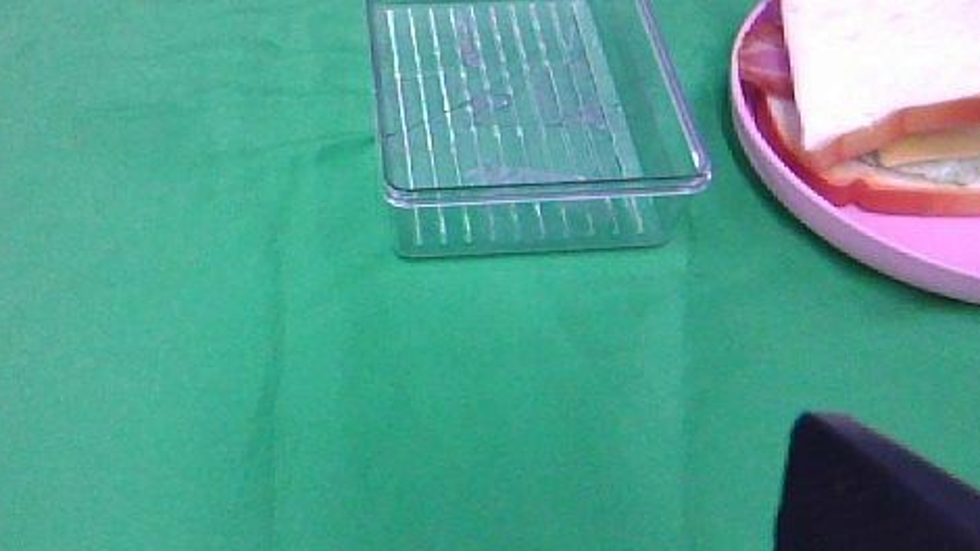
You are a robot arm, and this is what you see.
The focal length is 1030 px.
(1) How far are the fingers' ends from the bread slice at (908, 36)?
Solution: 42.6 cm
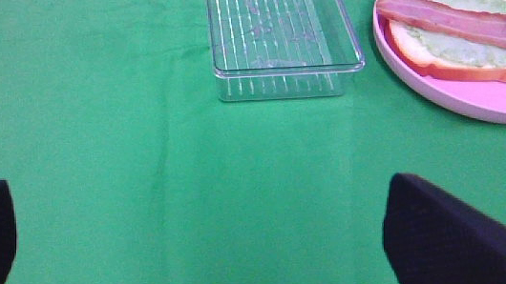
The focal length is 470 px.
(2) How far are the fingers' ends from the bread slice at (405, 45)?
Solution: 40.1 cm
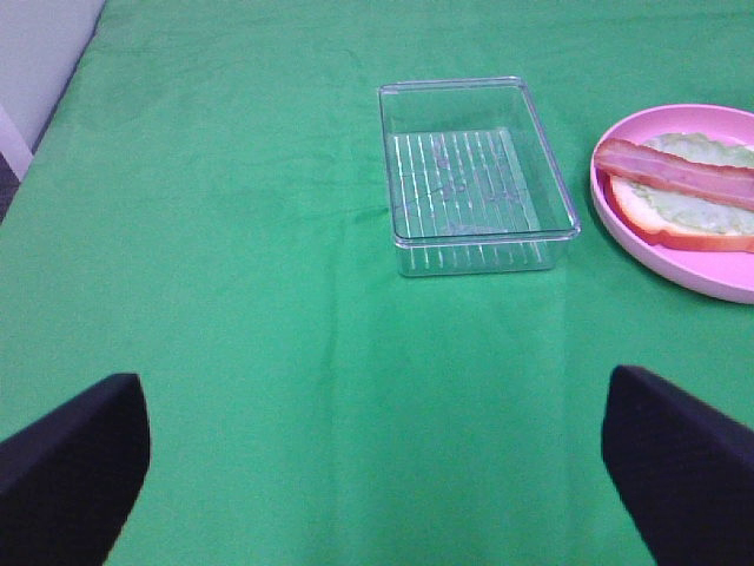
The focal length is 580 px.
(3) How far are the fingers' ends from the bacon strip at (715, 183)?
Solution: 44.3 cm
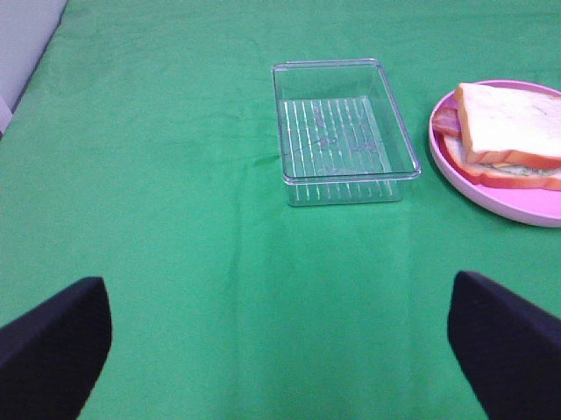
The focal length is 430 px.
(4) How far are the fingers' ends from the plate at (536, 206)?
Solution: 41.5 cm
